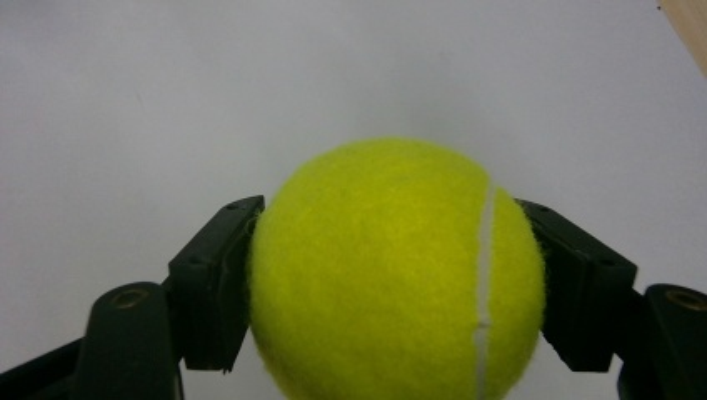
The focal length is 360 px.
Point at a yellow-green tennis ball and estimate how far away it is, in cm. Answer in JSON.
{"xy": [399, 297], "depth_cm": 5.9}
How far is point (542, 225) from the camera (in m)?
0.084
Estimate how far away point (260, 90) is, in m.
0.185
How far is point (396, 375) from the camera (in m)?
0.058
